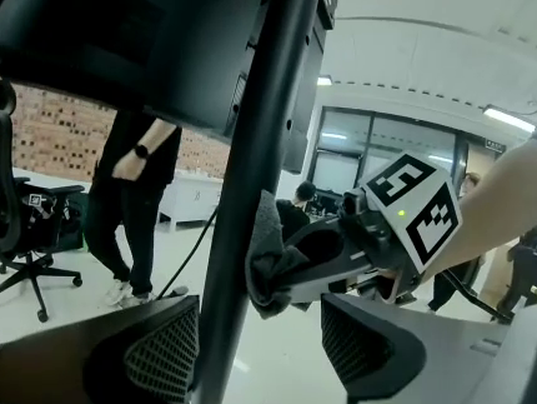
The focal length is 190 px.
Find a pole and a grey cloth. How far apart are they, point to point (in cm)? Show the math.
Pole: at (264, 120), depth ≈ 14.4 cm
Grey cloth: at (269, 260), depth ≈ 15.4 cm
Offset in the image plane ≈ 11.4 cm
Depth offset = 15.4 − 14.4 = 1.0 cm
Total distance = √(offset in the image plane² + depth offset²) = √(11.4² + 1.0²) = 11.4 cm
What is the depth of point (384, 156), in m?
3.126
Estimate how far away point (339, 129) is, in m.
3.440
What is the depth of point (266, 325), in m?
1.212
